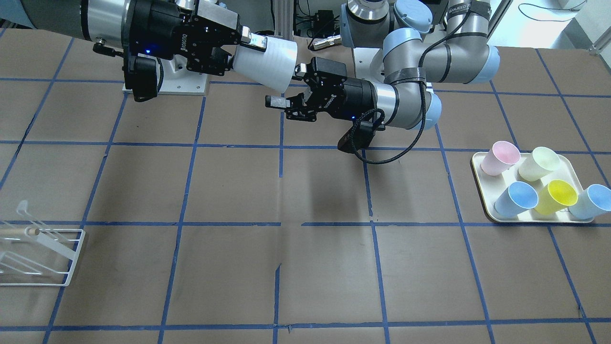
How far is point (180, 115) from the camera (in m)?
1.006
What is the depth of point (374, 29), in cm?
92.8
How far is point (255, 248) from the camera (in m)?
0.818
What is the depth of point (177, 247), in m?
0.805
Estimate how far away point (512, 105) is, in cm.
109.1
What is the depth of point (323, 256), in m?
0.814
